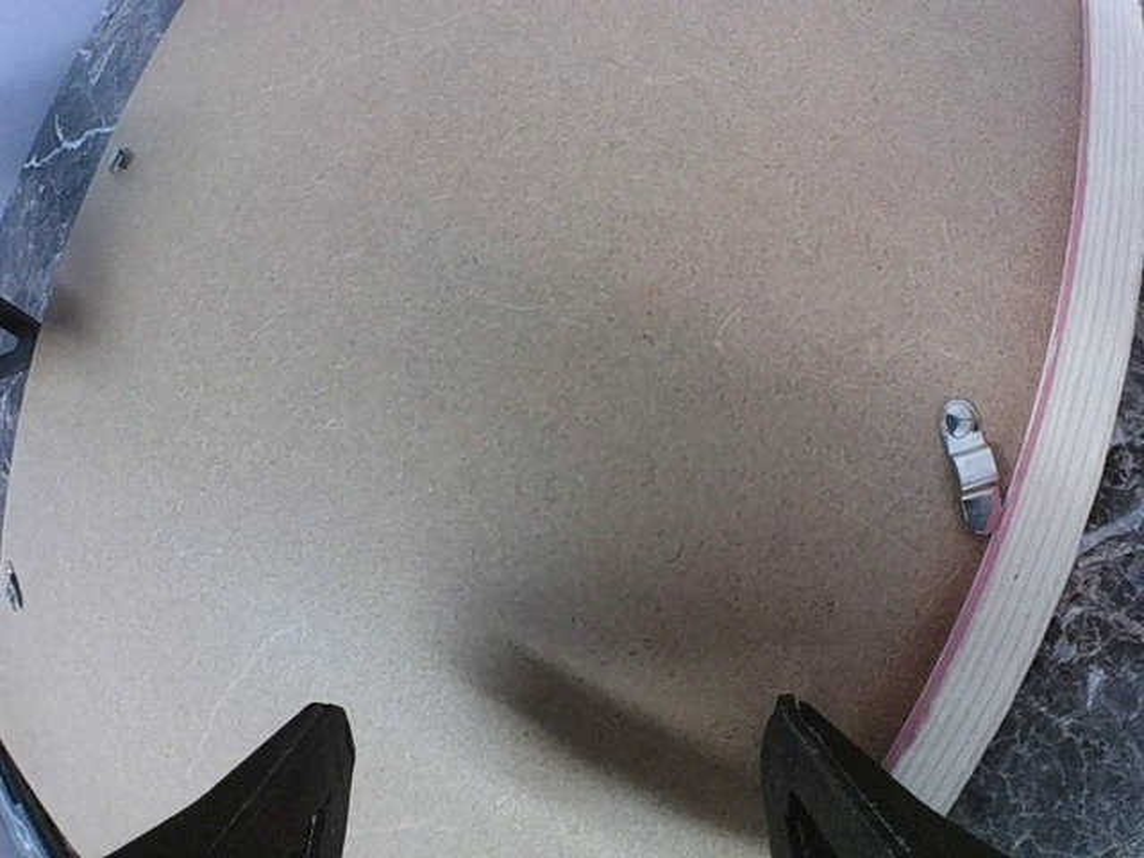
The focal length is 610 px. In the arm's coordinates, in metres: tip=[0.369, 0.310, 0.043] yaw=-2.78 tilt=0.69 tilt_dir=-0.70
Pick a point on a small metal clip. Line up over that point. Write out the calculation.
Small metal clip: at (971, 454)
Spot straight below the gripper: (595, 708)
Gap right in the image: about 0.071 m
Gap up in the image: about 0.046 m
Image right, in the arm's axes = (cos(yaw), sin(yaw)) = (cos(-2.78), sin(-2.78)) = (-0.935, -0.354)
Image up, in the arm's axes = (-sin(yaw), cos(yaw)) = (0.354, -0.935)
Move = gap right * image right + gap up * image up = 0.071 * (-0.935, -0.354) + 0.046 * (0.354, -0.935) = (-0.050, -0.068) m
New position = tip + move = (0.369, 0.310) + (-0.050, -0.068) = (0.319, 0.242) m
Distance to move = sqrt((-0.050)^2 + (-0.068)^2) = 0.084 m
Already lined up (within 0.02 m)? 0.084 >= 0.02, so no
